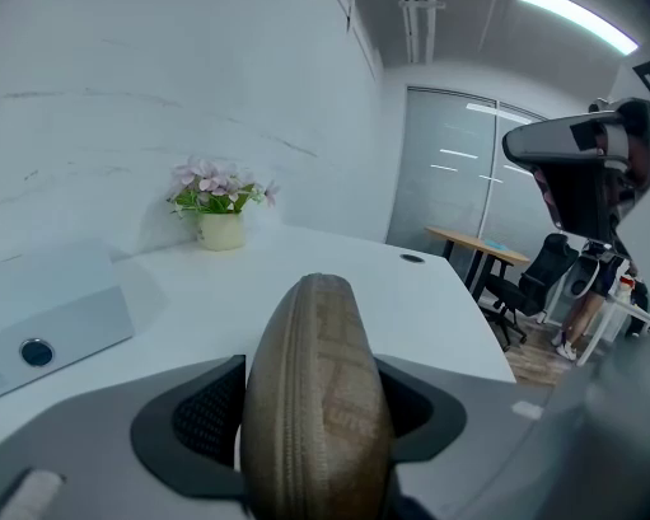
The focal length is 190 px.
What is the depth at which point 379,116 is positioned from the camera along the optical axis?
6.046 feet

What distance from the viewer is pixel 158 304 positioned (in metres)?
0.173

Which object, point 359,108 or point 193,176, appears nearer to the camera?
point 193,176

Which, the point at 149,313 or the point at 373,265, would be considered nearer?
the point at 149,313

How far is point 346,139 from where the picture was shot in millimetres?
1132

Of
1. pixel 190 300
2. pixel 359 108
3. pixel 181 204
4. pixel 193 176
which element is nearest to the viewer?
pixel 190 300

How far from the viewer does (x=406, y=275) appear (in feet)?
1.233

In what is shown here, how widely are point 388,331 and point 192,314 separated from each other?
0.715 feet

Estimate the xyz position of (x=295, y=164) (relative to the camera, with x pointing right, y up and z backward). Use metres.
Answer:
(-0.109, 0.381, -0.716)

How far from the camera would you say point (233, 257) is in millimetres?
343

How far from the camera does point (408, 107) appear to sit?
1818 millimetres

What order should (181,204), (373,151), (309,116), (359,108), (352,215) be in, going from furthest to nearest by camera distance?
1. (373,151)
2. (352,215)
3. (359,108)
4. (309,116)
5. (181,204)

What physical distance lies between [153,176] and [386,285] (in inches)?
18.96

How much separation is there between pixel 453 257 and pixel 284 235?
7.348 feet

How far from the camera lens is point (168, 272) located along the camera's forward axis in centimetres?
24.4

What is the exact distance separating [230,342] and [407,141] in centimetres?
251.6

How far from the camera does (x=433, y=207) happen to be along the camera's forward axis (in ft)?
6.818

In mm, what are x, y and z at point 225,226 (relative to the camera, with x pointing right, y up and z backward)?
(-203, 70, -360)

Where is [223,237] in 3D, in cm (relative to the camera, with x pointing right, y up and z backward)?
(-21.0, 5.0, -36.3)

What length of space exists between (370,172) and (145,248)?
202.3 cm

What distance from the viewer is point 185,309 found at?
0.178 meters

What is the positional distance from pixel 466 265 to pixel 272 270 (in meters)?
2.450

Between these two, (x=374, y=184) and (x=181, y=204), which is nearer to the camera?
(x=181, y=204)
